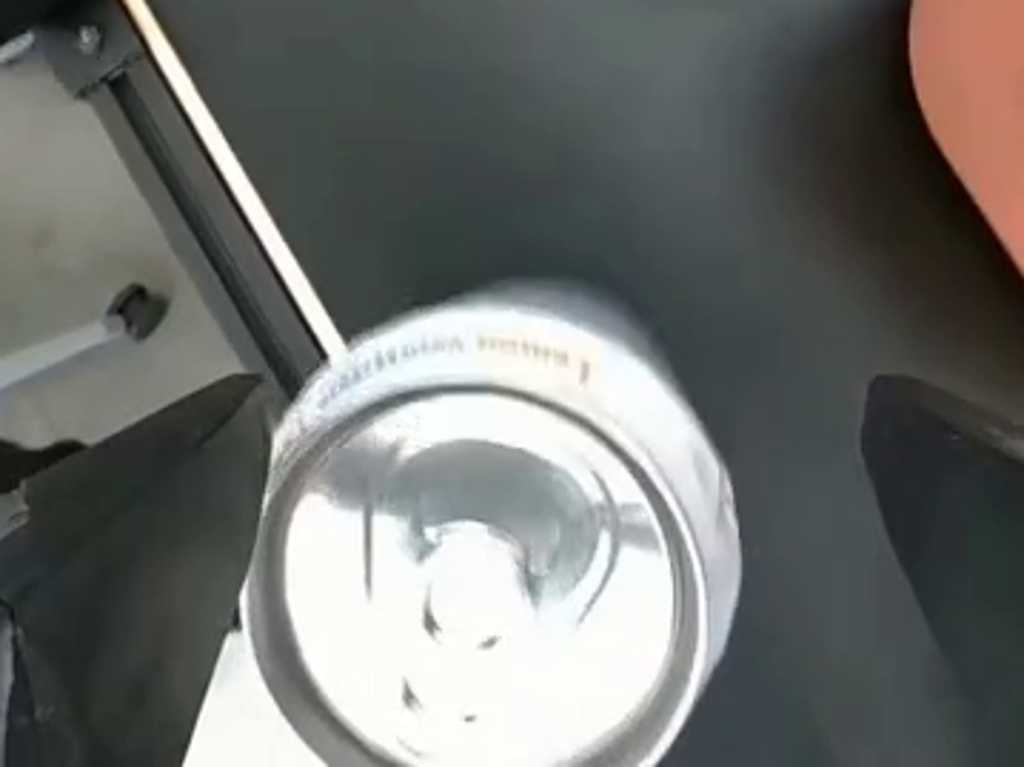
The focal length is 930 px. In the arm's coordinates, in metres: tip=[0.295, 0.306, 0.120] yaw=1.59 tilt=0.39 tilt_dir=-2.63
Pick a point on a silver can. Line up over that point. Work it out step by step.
Silver can: pixel (480, 554)
Where the gripper would land: (566, 417)
Offset right in the picture ≈ -0.008 m
Offset up in the picture ≈ -0.013 m
Picture right, in the arm's axes = (cos(yaw), sin(yaw)) = (cos(1.59), sin(1.59)) = (-0.019, 1.000)
Picture up, in the arm's axes = (-sin(yaw), cos(yaw)) = (-1.000, -0.019)
Move = offset right * picture right + offset up * picture up = -0.008 * (-0.019, 1.000) + (-0.013) * (-1.000, -0.019) = (0.013, -0.008) m
Goal = tip + move = (0.295, 0.306) + (0.013, -0.008) = (0.308, 0.298) m
Length of the move = sqrt(0.013^2 + (-0.008)^2) = 0.015 m
Already lined up (within 0.02 m)? 0.015 < 0.02, so yes
